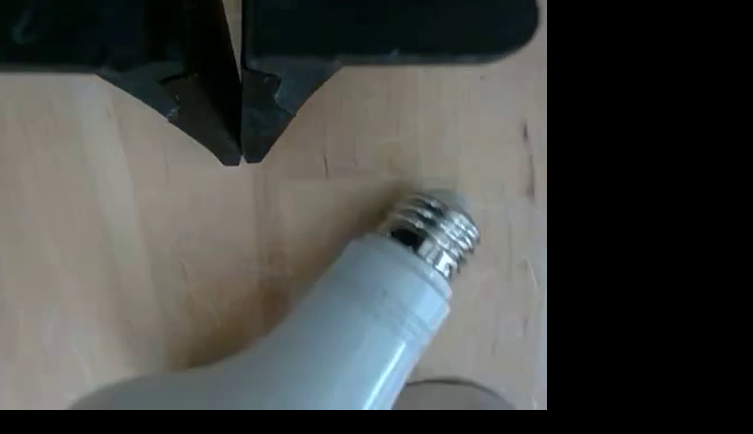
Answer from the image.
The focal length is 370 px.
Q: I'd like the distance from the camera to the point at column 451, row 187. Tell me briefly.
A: About 11.5 centimeters from the camera.
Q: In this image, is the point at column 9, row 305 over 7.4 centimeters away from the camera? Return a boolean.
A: True
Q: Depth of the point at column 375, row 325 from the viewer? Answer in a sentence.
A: The point at column 375, row 325 sits about 8.6 centimeters away.
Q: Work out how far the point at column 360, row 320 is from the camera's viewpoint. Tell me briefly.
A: Depth: 8.7 centimeters.
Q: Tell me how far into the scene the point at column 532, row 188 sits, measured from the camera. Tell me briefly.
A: 11.1 centimeters from the camera.
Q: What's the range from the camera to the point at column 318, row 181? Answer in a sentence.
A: That's 11.4 centimeters.
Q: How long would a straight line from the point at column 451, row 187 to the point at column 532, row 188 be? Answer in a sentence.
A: I get 2.4 centimeters.
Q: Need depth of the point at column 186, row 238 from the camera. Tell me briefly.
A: About 12.3 centimeters.
